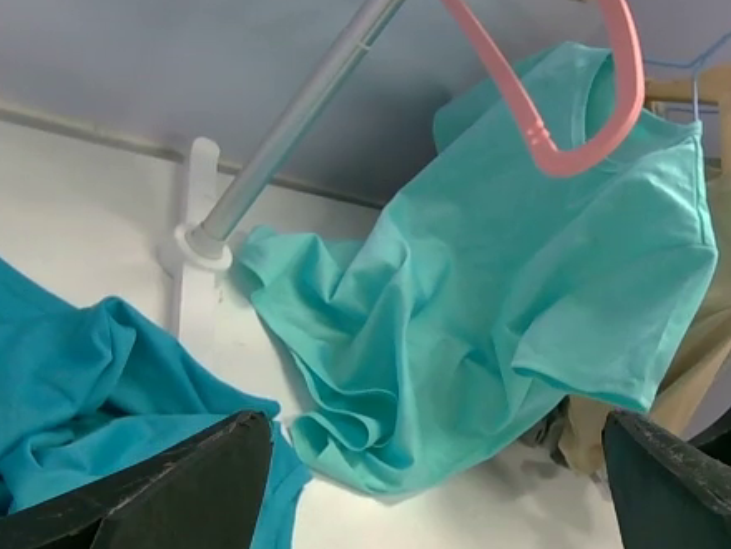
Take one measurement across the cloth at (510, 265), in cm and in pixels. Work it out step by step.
Physical span ≈ 38.6 cm
Edge pixels: (287, 345), (704, 197)
Apparent span = √((704 − 287)² + (345 − 197)²) = 442 px
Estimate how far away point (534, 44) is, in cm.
89.5
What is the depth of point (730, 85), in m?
0.645
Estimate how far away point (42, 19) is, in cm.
53.8
